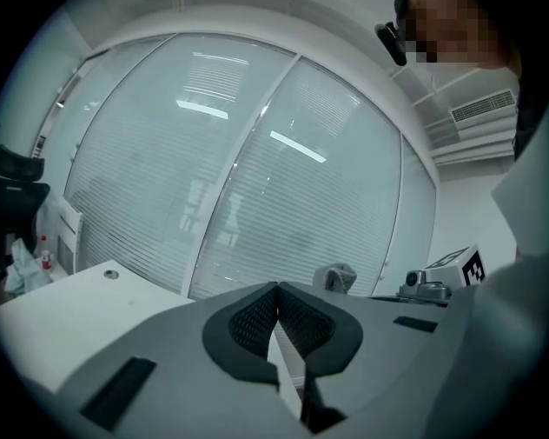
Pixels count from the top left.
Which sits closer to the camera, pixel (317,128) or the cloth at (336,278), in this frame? The cloth at (336,278)
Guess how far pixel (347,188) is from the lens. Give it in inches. ~25.0 in
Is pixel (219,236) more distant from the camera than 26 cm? Yes
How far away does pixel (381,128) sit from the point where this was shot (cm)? ~73.1 cm
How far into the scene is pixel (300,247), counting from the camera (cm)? ~57.8 cm
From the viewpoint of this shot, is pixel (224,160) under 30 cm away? No
